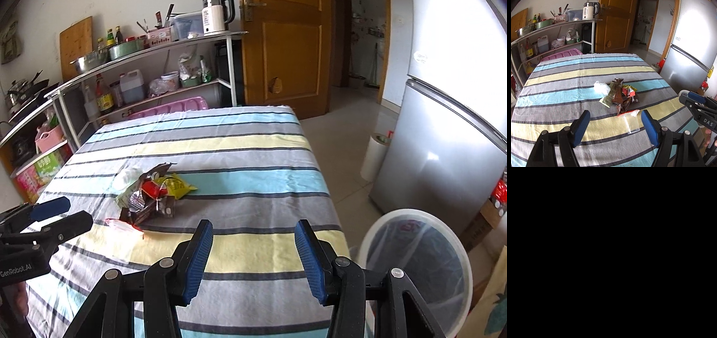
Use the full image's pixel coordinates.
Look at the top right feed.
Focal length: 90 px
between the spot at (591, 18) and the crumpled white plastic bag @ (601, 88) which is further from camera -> the spot at (591, 18)
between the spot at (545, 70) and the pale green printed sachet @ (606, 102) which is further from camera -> the spot at (545, 70)
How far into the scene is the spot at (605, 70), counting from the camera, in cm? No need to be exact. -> roughly 32 cm
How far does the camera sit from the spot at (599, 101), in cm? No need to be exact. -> roughly 21 cm
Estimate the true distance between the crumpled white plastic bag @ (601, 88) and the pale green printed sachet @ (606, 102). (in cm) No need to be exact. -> roughly 4 cm
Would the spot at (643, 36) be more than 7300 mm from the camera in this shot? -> no
